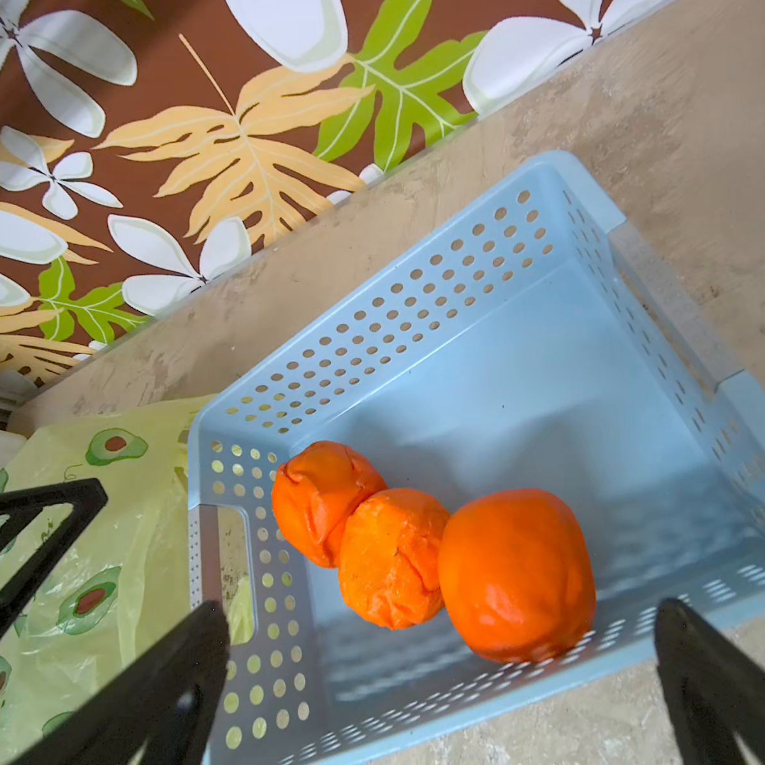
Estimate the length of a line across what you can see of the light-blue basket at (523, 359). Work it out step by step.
Real size ≈ 22.5 cm
Edges: (305, 329), (570, 687)
Size in the image = √((570 - 305)² + (687 - 329)²) = 445 px
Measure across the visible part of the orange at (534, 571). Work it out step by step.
Real size ≈ 6.8 cm
Edges: (443, 598), (589, 556)
Size in the image = √((589 - 443)² + (598 - 556)²) = 152 px
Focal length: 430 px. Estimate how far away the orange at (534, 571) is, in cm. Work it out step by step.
Depth = focal length · real size / size in the image = 430 · 6.8 / 152 = 19.2 cm
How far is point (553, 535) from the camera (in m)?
0.190
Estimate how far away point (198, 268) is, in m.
0.543
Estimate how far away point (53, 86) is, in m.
0.349
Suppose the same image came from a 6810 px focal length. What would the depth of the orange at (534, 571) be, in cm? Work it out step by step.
Depth = focal length · real size / size in the image = 6810 · 6.8 / 152 = 304.7 cm
